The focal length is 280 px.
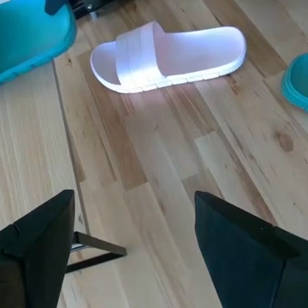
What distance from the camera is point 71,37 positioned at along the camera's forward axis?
31.4 centimetres

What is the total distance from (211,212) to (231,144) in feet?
1.147

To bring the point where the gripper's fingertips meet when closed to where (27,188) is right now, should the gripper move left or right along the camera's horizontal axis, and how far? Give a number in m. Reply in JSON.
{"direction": "left", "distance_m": 0.132}

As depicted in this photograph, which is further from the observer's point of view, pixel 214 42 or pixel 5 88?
pixel 214 42

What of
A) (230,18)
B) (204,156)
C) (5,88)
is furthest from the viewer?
(230,18)

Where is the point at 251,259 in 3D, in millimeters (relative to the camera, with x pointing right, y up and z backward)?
(24, -27, -74)

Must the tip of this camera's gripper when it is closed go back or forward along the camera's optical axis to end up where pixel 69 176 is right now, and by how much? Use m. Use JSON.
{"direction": "forward", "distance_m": 0.175}

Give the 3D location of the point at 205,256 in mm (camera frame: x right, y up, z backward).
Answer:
(17, -35, -98)

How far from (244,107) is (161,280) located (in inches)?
11.10

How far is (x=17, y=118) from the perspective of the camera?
0.320m

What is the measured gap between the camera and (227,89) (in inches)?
18.02

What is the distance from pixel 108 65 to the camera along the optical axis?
0.508 metres

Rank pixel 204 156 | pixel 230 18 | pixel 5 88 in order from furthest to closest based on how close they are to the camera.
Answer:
pixel 230 18 > pixel 204 156 > pixel 5 88

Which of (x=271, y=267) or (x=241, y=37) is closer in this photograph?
(x=271, y=267)

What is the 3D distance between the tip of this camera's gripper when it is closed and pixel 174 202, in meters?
0.308

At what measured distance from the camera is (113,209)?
16.57 inches

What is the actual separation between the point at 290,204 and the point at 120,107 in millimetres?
291

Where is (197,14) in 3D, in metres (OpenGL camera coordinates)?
(0.077, 0.251, -0.516)

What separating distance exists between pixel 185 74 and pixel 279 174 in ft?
0.665

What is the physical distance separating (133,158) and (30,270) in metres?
0.386

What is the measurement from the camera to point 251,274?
7.4 centimetres

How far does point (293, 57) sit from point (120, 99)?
0.277 metres

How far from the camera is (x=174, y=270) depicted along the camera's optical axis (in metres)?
0.382

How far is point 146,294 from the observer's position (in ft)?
1.233

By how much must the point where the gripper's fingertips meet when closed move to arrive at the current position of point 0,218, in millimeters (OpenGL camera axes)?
(-162, -51, -171)

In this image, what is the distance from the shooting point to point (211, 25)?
0.504 metres
